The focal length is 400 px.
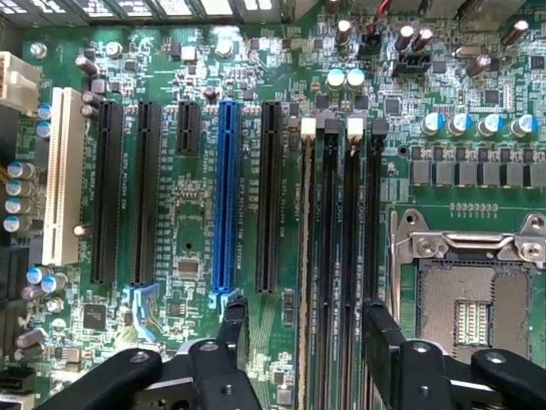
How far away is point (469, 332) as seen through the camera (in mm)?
179

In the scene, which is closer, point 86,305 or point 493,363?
point 493,363

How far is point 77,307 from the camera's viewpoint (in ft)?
0.656

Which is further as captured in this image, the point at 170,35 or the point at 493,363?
the point at 170,35

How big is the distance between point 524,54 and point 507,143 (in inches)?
1.72

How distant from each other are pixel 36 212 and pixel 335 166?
0.506 feet

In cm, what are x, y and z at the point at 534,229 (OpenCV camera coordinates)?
(12.0, 1.1, 17.9)

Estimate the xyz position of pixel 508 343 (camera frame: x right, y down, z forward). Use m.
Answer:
(0.107, 0.063, 0.177)

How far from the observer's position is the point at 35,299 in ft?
0.658

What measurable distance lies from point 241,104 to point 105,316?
126 millimetres

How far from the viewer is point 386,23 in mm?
190

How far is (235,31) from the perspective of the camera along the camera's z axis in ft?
0.649

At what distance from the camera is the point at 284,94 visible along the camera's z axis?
0.194 metres

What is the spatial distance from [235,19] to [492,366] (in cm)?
18.0

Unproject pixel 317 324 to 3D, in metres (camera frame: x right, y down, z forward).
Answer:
(0.021, 0.056, 0.186)

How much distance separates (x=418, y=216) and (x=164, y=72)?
14.4 cm

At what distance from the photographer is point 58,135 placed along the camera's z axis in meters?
0.189

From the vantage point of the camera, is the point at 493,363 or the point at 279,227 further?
the point at 279,227

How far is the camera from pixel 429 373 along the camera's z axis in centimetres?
9.2

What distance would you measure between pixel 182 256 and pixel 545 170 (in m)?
0.173

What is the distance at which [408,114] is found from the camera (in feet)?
0.616
